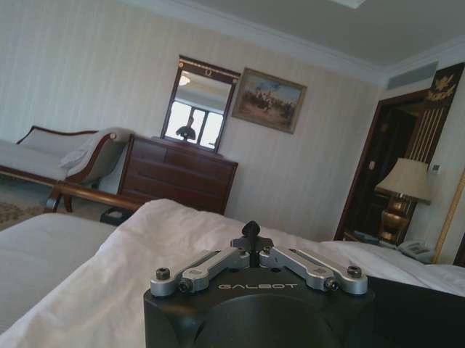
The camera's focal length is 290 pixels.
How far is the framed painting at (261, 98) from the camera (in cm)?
360.2
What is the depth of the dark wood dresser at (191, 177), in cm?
305.7
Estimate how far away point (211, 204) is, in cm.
312.2
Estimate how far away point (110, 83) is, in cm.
332.0
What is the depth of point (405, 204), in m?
2.430
